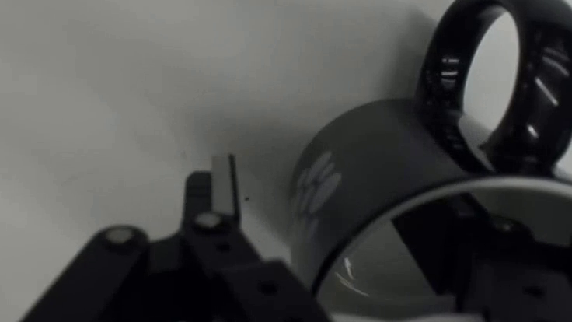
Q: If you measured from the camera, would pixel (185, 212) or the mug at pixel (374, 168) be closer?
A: pixel (185, 212)
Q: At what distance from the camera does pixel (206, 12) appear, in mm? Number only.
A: 213
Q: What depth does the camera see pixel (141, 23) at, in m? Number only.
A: 0.213
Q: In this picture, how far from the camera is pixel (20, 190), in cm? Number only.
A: 23.0
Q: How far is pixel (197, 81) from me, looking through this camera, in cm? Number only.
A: 22.0
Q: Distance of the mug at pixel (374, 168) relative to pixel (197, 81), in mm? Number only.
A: 85
